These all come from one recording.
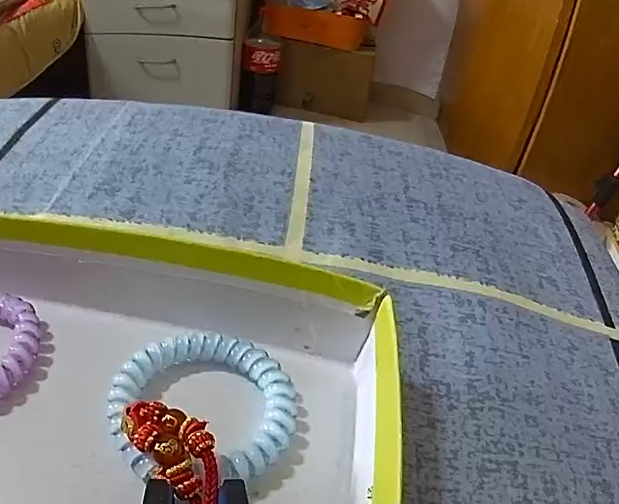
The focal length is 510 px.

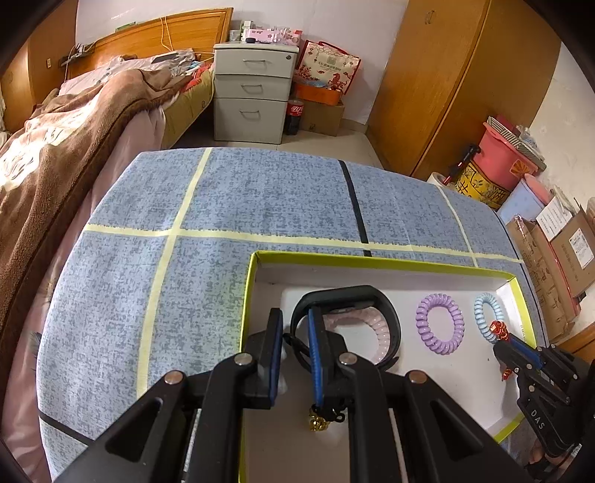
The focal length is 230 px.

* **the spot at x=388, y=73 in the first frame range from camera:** 163 cm
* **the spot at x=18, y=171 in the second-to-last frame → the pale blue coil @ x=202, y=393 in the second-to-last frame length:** 16 cm
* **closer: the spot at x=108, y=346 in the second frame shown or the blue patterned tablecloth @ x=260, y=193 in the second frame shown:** the spot at x=108, y=346 in the second frame shown
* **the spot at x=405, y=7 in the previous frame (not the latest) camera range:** 148 cm
